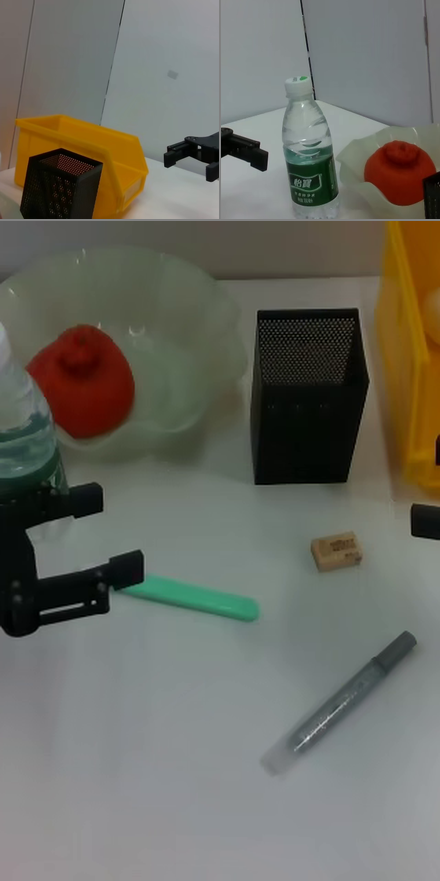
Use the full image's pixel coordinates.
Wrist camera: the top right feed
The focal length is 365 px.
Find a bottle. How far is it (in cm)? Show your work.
Position in the image: (309, 164)
Edges: (284, 155), (332, 147)
Apparent size = sqrt((332 - 284)**2 + (155 - 147)**2) = 49 px
Physical size ~ 5.9 cm
Distance from the camera = focal length * physical size / apparent size = 365 * 5.9 / 49 = 43.9 cm
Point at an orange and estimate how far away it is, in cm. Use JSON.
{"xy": [399, 170], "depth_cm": 45.2}
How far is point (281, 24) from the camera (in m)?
0.928
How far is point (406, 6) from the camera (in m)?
0.616
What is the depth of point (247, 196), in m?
0.539
